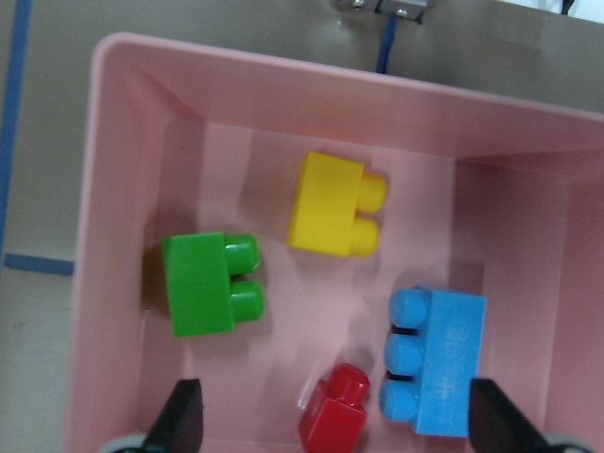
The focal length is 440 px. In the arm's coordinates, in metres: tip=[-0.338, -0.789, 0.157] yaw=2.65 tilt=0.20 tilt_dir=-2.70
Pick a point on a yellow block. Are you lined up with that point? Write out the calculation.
Yellow block: pixel (336, 188)
Where the gripper would land: (298, 319)
Gap right in the image: about 0.023 m
Gap up in the image: about 0.088 m
Image right, in the arm's axes = (cos(yaw), sin(yaw)) = (cos(2.65), sin(2.65)) = (-0.882, 0.472)
Image up, in the arm's axes = (-sin(yaw), cos(yaw)) = (-0.472, -0.882)
Move = gap right * image right + gap up * image up = 0.023 * (-0.882, 0.472) + 0.088 * (-0.472, -0.882) = (-0.062, -0.067) m
Goal = tip + move = (-0.338, -0.789) + (-0.062, -0.067) = (-0.400, -0.856) m
Length of the move = sqrt((-0.062)^2 + (-0.067)^2) = 0.091 m
Lined up (within 0.02 m)? 0.091 >= 0.02, so no
